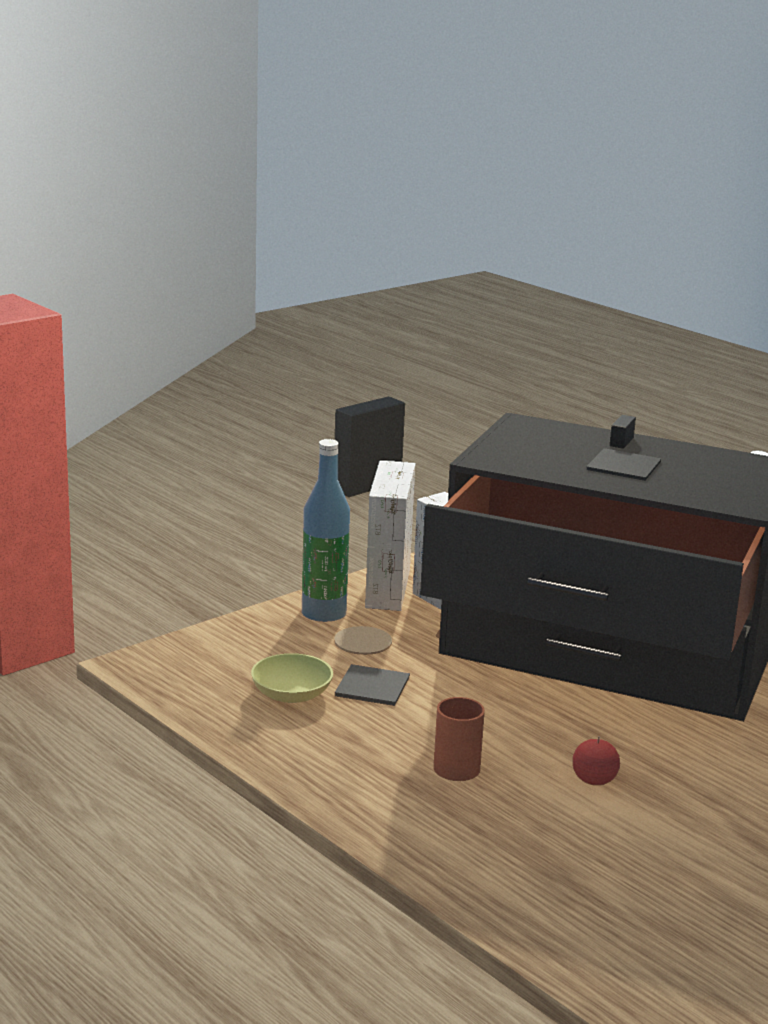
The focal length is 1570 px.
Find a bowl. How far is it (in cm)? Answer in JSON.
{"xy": [292, 677], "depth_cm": 240.3}
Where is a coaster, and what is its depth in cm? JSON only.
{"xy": [363, 640], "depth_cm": 253.2}
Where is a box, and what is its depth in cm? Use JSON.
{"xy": [389, 535], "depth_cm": 259.6}
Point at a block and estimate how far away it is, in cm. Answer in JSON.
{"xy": [622, 431], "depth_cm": 247.0}
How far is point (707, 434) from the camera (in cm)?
643.1
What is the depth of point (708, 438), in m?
6.386
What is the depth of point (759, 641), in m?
2.342
